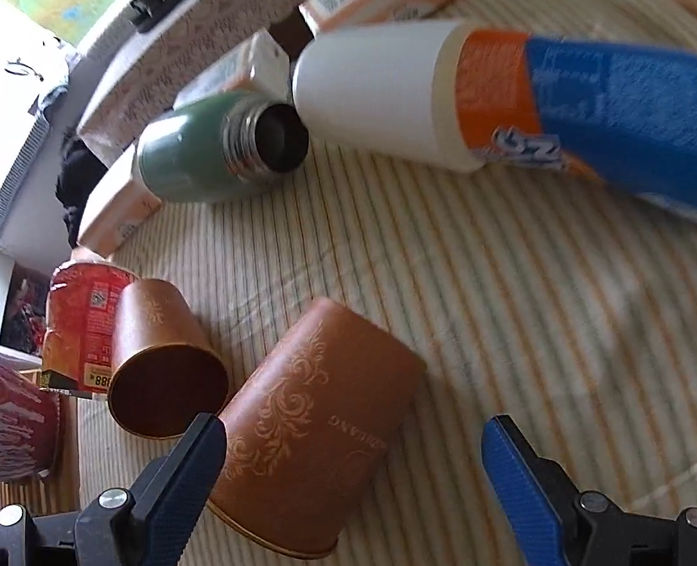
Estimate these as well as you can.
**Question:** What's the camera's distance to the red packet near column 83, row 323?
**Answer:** Its depth is about 22.8cm.

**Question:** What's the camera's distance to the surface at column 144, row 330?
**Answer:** Its depth is about 18.6cm.

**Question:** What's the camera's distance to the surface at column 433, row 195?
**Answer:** Its depth is about 19.4cm.

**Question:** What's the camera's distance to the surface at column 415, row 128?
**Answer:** Its depth is about 15.5cm.

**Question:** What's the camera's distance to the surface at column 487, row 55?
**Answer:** Its depth is about 12.7cm.

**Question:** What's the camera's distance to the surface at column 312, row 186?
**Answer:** Its depth is about 24.3cm.

